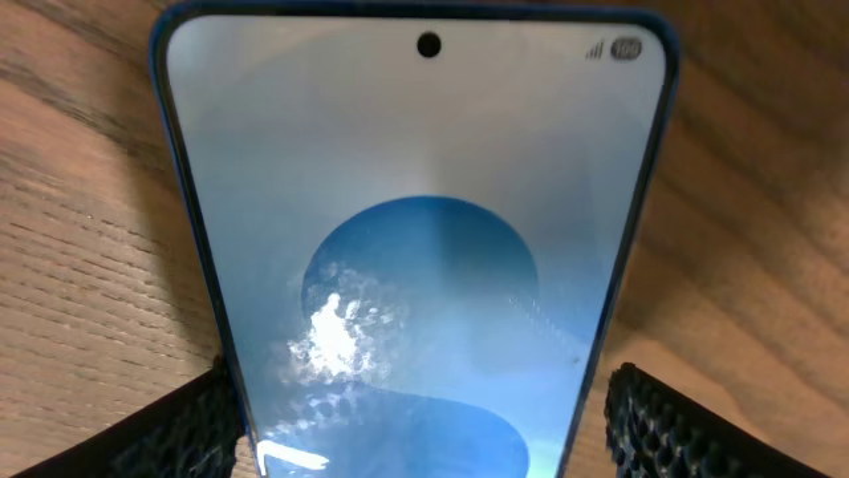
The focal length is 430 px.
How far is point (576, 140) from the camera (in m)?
0.069
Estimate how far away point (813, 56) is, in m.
0.074
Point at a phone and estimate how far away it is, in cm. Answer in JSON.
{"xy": [414, 141], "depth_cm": 6.8}
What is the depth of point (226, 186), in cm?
7.0
